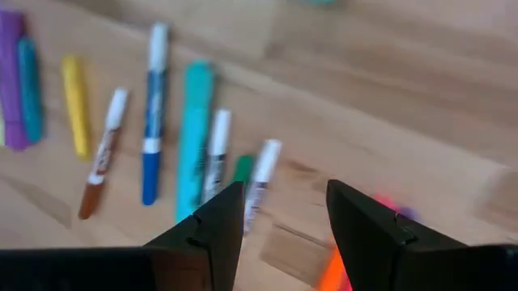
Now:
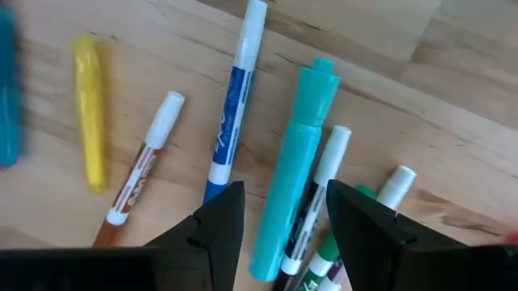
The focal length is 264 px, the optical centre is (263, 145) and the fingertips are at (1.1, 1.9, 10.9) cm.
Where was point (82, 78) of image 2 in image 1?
[68, 82]
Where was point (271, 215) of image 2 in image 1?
[182, 175]
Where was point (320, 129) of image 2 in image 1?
[206, 112]
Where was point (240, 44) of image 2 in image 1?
[150, 54]
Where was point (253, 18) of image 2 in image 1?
[155, 37]
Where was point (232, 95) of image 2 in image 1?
[150, 89]
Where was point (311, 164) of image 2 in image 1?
[201, 138]
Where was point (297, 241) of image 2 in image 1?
[201, 195]
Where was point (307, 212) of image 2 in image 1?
[205, 175]
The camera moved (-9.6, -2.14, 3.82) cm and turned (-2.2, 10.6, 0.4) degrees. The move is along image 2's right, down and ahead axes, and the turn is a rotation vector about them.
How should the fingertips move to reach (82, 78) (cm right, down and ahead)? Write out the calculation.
Match in image 1: (68, 82)
Lens distortion: small
With the camera's turn undone = (68, 82) rotated by (2.2, -10.6, -0.4) degrees = (-24, 60)
Parallax in x = -24 - 82 = -106 px
Pixels from centre = -24 - 263 = -287 px
Depth = (focal length × move right - pixels from centre × move ahead) / parallax = (264 × (-9.6) - (-287) × 3.82) / (-106) = (-2534.4 - (-1096.34)) / (-106) = -1438.06 / (-106) = 13.6 cm
Right of the camera ≈ -9.5 cm
Down from the camera ≈ -3.5 cm
From the fingertips = (right, down, depth) - fingertips = (-9.5, -3.5, 13.6) - (1.1, 1.9, 10.9) = (-10.6, -5.4, 2.7) cm
Is that point where the fingertips would close? no
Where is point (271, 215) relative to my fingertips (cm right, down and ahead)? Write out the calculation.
Match in image 1: (182, 175)
Lens distortion: small
With the camera's turn undone = (182, 175) rotated by (2.2, -10.6, -0.4) degrees = (125, 167)
Parallax in x = 125 - 271 = -146 px
Pixels from centre = 125 - 263 = -138 px
Depth = (focal length × move right - pixels from centre × move ahead) / parallax = (264 × (-9.6) - (-138) × 3.82) / (-146) = (-2534.4 - (-527.16)) / (-146) = -2007.24 / (-146) = 13.7 cm
Right of the camera = (x - centre x) × depth / focal length = (271 - 263) × 13.7 / 264 = 0.4 cm
Down from the camera = (y - centre y) × depth / focal length = (215 - 145) × 13.7 / 264 = 3.6 cm
From the fingertips = (right, down, depth) - fingertips = (0.4, 3.6, 13.7) - (1.1, 1.9, 10.9) = (-0.7, 1.7, 2.8) cm
Is that point where the fingertips would close? no
